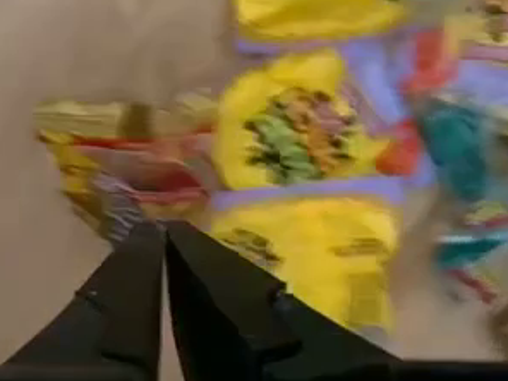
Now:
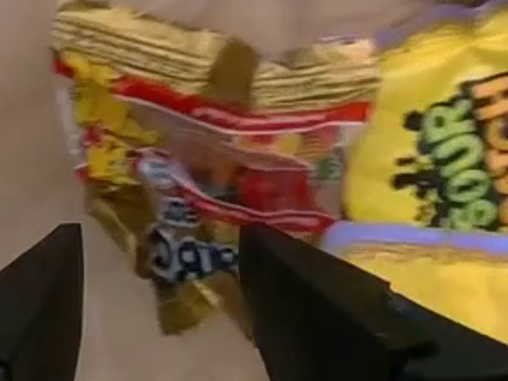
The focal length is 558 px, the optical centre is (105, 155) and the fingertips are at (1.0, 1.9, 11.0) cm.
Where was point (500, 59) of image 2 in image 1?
[287, 82]
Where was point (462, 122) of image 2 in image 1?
[278, 120]
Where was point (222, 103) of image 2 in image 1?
[134, 139]
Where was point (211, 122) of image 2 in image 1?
[130, 150]
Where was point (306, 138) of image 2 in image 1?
[182, 147]
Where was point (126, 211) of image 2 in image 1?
[89, 207]
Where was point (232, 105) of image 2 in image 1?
[140, 138]
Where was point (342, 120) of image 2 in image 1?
[198, 134]
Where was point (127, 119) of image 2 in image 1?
[82, 157]
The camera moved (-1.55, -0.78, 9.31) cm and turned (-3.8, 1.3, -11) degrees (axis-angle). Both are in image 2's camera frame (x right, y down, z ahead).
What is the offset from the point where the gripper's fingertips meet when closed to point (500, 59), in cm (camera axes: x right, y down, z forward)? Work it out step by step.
In image 1: (287, 82)
Lens distortion: small
With the camera's turn undone = (287, 82) rotated by (3.8, -1.3, 11) degrees = (289, 80)
Shift in x = 289 − 500 = -211 px
Pixels from centre = 289 − 105 = 184 px
Depth = (focal length × move right − pixels from centre × move ahead) ÷ shift = (558 × (-1.55) − 184 × 9.31) ÷ (-211) = (-864.9 − 1713.04) ÷ (-211) = -2577.94 ÷ (-211) = 12.2 cm
Right of the camera = (x − centre x) × depth ÷ focal length = (500 − 105) × 12.2 ÷ 558 = 8.6 cm
Down from the camera = (y − centre y) × depth ÷ focal length = (59 − 155) × 12.2 ÷ 558 = -2.1 cm
From the fingertips = (right, down, depth) − fingertips = (8.6, -2.1, 12.2) − (1.0, 1.9, 11.0) = (7.6, -4.0, 1.2) cm
Would the fingertips close on that exact spot? no
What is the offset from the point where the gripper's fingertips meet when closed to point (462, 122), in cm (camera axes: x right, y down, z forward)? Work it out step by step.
In image 1: (278, 120)
Lens distortion: small
With the camera's turn undone = (278, 120) rotated by (3.8, -1.3, 11) degrees = (272, 116)
Shift in x = 272 − 462 = -190 px
Pixels from centre = 272 − 105 = 167 px
Depth = (focal length × move right − pixels from centre × move ahead) ÷ shift = (558 × (-1.55) − 167 × 9.31) ÷ (-190) = (-864.9 − 1554.77) ÷ (-190) = -2419.67 ÷ (-190) = 12.7 cm
Right of the camera = (x − centre x) × depth ÷ focal length = (462 − 105) × 12.7 ÷ 558 = 8.1 cm
Down from the camera = (y − centre y) × depth ÷ focal length = (122 − 155) × 12.7 ÷ 558 = -0.8 cm
From the fingertips = (right, down, depth) − fingertips = (8.1, -0.8, 12.7) − (1.0, 1.9, 11.0) = (7.1, -2.7, 1.7) cm
Would the fingertips close on that exact spot? no
